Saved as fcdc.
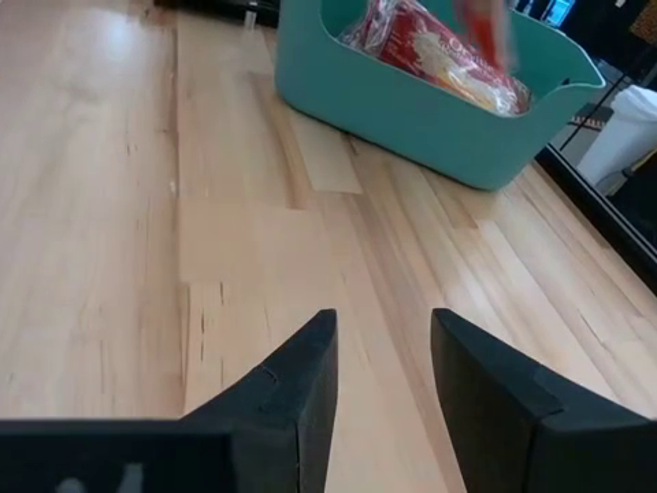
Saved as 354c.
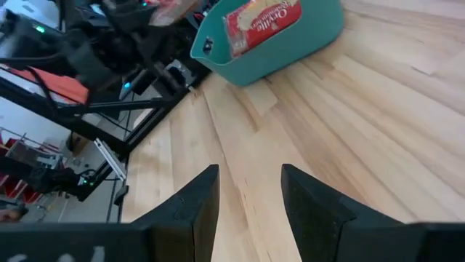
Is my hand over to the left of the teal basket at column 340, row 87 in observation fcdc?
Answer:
no
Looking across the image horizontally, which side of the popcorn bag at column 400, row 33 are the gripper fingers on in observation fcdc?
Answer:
left
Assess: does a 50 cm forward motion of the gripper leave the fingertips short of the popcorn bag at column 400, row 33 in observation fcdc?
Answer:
no
